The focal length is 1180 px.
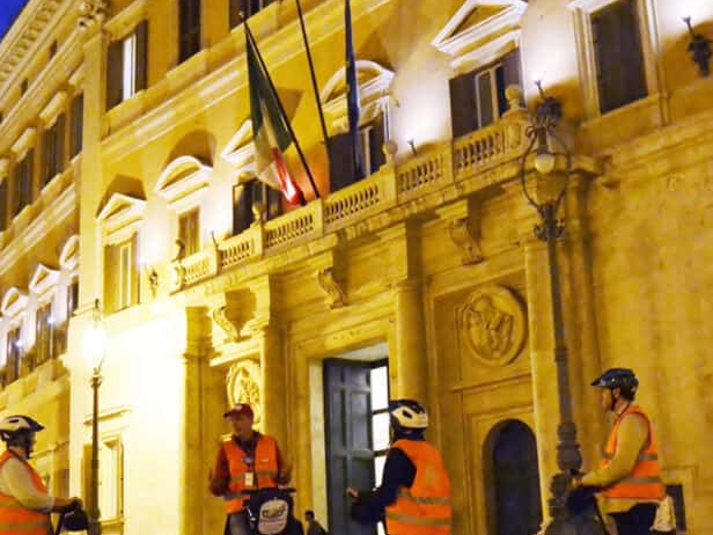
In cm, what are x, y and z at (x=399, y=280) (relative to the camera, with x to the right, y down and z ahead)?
(70, 22, 1946)

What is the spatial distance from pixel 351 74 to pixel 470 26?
7.11 feet

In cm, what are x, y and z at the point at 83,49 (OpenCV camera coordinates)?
(-720, -576, 3090)

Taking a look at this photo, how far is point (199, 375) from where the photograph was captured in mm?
23470

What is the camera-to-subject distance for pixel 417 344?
19299 millimetres

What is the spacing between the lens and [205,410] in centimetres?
2336

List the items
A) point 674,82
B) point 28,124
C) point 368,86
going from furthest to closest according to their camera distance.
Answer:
1. point 28,124
2. point 368,86
3. point 674,82

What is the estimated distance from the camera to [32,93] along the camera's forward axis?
35831 mm

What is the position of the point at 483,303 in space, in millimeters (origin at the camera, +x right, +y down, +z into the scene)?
(1985, 580, 18724)

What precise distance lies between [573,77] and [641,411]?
12.9 m

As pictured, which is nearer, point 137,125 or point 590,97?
point 590,97

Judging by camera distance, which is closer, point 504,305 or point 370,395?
point 504,305

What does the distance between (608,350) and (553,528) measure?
10.4 ft

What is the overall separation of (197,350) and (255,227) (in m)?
3.13

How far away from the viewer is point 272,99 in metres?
21.4

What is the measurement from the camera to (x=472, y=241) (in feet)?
60.9

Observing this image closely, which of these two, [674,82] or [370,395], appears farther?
[370,395]

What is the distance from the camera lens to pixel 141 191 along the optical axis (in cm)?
2708

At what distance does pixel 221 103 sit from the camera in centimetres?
2512

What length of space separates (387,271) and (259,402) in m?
3.96

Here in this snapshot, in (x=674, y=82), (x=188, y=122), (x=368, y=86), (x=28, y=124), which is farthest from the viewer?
(x=28, y=124)

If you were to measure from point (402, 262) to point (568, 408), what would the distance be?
5369 millimetres

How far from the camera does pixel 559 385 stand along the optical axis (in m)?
14.9
